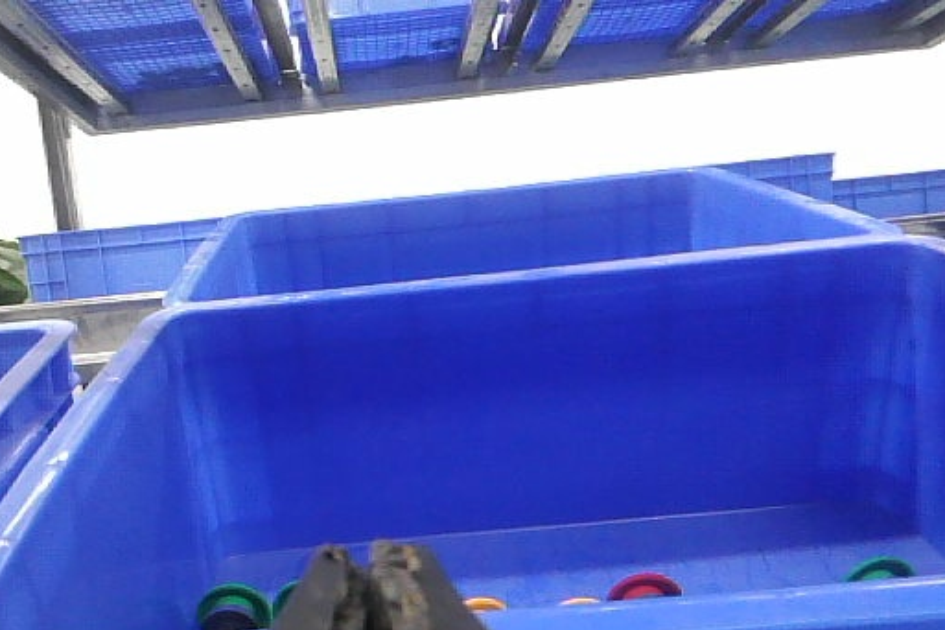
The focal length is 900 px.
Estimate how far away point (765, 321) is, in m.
0.50
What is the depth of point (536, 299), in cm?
49.5
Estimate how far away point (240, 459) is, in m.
0.53
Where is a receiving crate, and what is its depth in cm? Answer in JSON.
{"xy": [697, 210], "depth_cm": 77.8}
